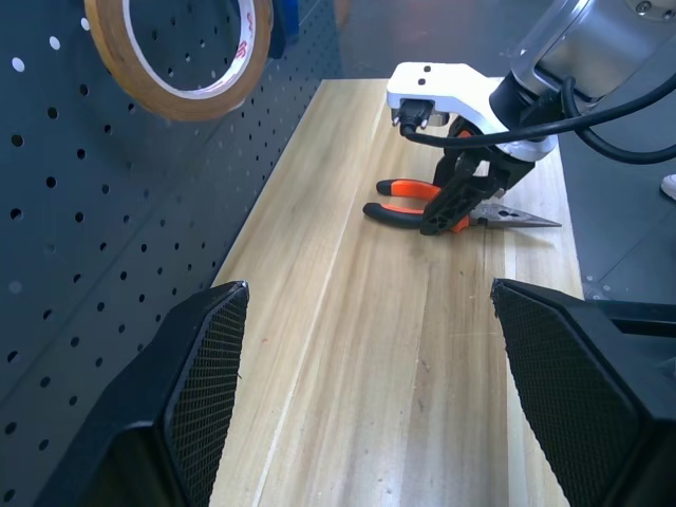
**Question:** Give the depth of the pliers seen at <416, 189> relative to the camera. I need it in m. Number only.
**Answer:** 0.392

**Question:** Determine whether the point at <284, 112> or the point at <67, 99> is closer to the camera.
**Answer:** point at <67, 99>

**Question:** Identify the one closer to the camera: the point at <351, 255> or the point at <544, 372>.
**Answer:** point at <544, 372>

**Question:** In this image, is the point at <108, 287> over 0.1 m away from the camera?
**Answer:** yes

